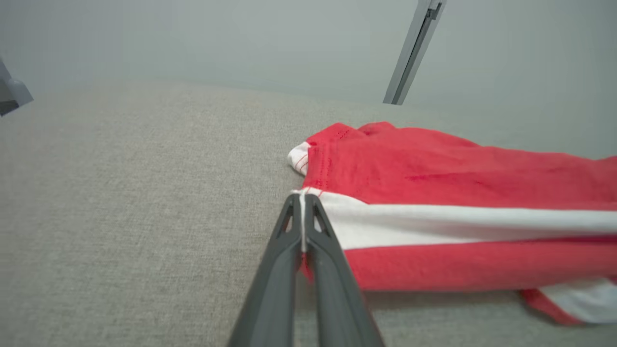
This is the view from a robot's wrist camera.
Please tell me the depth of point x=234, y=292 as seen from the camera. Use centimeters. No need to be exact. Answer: About 12 centimeters
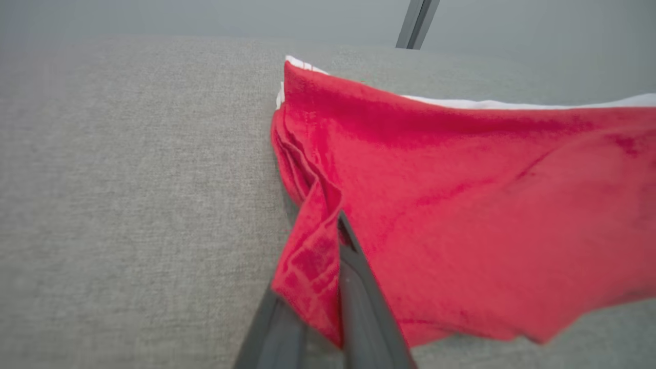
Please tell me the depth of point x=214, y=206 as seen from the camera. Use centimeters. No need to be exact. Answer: About 12 centimeters
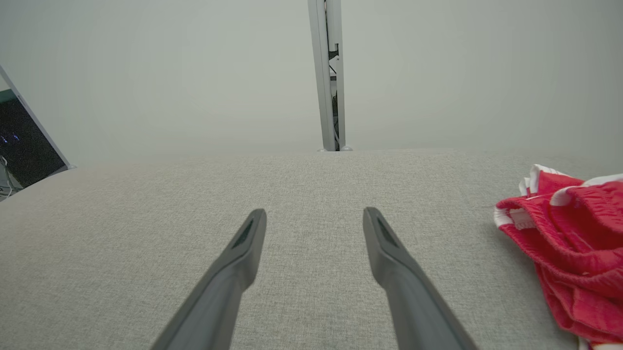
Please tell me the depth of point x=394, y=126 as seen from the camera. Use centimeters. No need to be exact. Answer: About 58 centimeters
